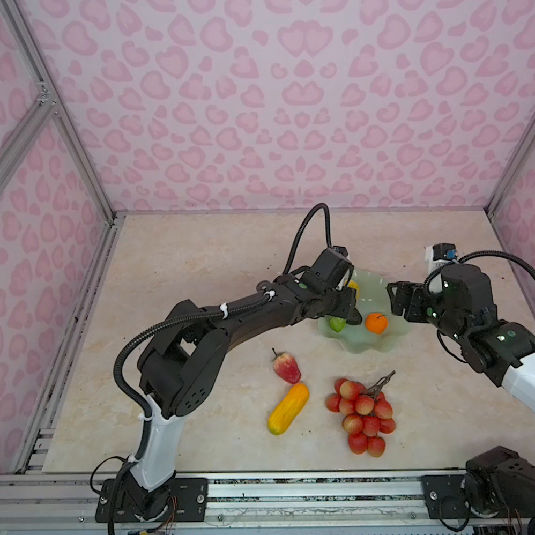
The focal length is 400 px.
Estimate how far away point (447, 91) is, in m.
0.979
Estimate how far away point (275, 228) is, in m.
1.203
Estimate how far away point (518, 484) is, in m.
0.591
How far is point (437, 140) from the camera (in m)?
1.087
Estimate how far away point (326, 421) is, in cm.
84.0
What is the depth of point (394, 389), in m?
0.882
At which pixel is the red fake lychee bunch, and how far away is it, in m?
(368, 415), 0.796 m
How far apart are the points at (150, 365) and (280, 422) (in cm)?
38.2
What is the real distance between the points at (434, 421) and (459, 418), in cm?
5.2
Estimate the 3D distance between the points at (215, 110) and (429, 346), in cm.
78.0
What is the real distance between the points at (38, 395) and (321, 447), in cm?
65.3
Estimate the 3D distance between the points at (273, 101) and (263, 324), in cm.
61.8
